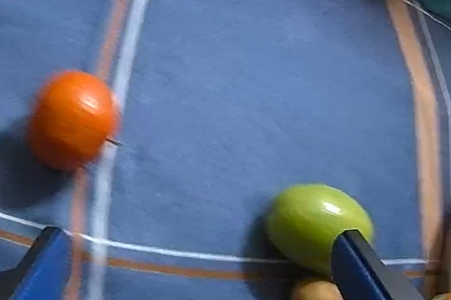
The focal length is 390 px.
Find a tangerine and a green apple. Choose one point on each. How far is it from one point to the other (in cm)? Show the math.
Tangerine: at (74, 116), depth ~ 13.2 cm
Green apple: at (305, 220), depth ~ 15.4 cm
Difference across the image ~ 9.9 cm
Depth difference = 15.4 - 13.2 = 2.2 cm
Total distance = sqrt(difference across the image**2 + depth difference**2) = sqrt(9.9**2 + 2.2**2) = 10.1 cm
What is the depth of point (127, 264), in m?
0.15
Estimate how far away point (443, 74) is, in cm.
27.2
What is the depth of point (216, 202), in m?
0.17
